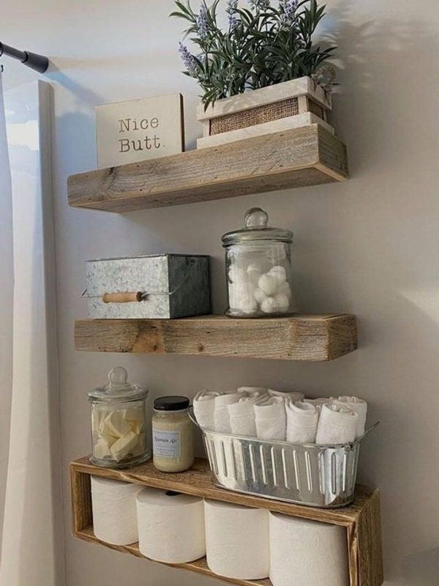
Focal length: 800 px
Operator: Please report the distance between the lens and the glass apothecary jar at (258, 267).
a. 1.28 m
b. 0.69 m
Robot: a
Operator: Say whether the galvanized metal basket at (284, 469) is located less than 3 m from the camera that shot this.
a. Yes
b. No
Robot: a
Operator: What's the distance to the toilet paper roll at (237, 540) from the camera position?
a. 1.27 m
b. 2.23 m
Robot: a
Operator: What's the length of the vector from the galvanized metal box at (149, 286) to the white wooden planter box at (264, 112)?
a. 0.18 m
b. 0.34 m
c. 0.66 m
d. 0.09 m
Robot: b
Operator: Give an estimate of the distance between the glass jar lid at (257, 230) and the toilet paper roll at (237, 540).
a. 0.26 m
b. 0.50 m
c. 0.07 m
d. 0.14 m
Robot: b
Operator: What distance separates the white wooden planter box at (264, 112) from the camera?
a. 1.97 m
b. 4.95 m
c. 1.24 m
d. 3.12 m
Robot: c
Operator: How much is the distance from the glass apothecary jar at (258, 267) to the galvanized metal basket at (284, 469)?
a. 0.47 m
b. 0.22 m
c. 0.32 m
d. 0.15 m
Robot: c
